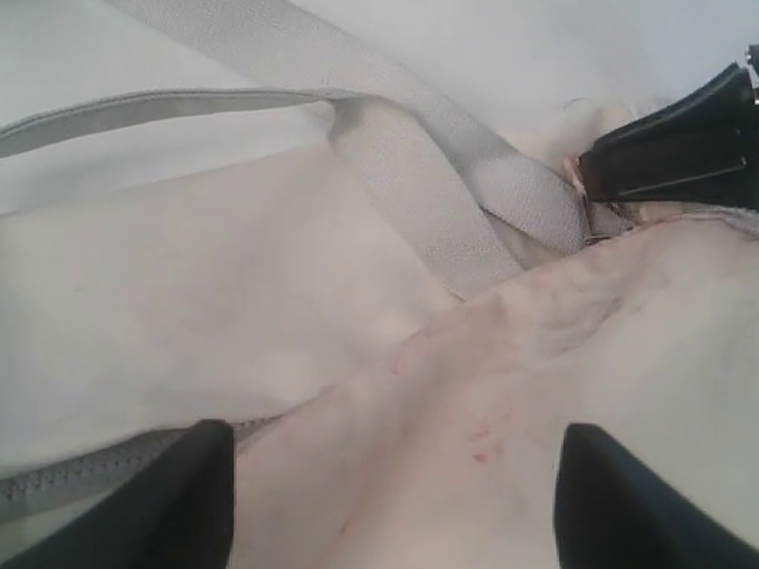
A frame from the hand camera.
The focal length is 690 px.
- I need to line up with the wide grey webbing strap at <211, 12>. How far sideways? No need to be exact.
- About 3 in to the left, I think.
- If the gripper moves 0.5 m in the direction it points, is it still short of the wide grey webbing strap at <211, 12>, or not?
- no
